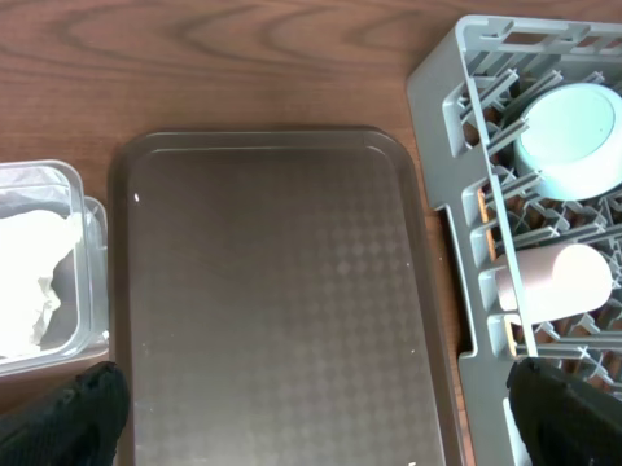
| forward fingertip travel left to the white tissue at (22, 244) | 21.9cm. |
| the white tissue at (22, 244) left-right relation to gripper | Left. |
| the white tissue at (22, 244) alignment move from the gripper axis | Left: 23.0cm / down: 7.9cm. |
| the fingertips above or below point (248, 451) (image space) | Above. |
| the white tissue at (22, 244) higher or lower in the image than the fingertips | Higher. |
